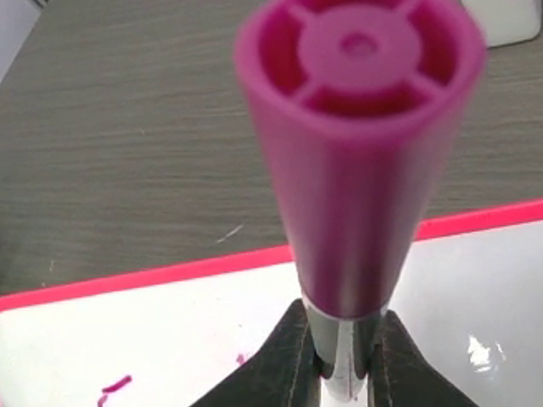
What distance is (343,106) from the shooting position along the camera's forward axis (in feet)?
0.166

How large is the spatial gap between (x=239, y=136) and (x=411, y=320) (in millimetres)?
362

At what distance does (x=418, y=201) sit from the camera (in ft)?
0.193

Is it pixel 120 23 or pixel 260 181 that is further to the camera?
pixel 120 23

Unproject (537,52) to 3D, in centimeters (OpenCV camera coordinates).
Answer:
(18.0, -10.3, 42.6)

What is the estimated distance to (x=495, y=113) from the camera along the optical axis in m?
0.420

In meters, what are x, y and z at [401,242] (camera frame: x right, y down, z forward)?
(0.014, 0.004, 0.067)

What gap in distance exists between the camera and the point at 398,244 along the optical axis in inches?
2.59

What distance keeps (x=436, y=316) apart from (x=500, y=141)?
0.802 ft

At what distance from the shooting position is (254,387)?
93mm

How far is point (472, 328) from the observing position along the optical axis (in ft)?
0.623

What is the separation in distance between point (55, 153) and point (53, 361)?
1.453ft

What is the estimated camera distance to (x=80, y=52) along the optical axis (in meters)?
0.750

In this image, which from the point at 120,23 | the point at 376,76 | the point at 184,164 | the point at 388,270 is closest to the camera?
the point at 376,76

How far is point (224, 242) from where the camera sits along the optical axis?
48.9 centimetres

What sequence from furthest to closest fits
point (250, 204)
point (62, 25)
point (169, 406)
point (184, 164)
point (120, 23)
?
point (62, 25), point (120, 23), point (184, 164), point (250, 204), point (169, 406)

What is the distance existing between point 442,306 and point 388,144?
0.155 meters

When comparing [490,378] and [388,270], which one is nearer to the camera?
[388,270]

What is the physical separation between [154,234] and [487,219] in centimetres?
38.9

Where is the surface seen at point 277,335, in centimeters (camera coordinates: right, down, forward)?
(0.1, 2.4, 11.9)

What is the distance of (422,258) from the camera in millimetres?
194

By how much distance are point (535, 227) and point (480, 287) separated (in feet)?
0.079

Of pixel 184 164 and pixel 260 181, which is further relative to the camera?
pixel 184 164
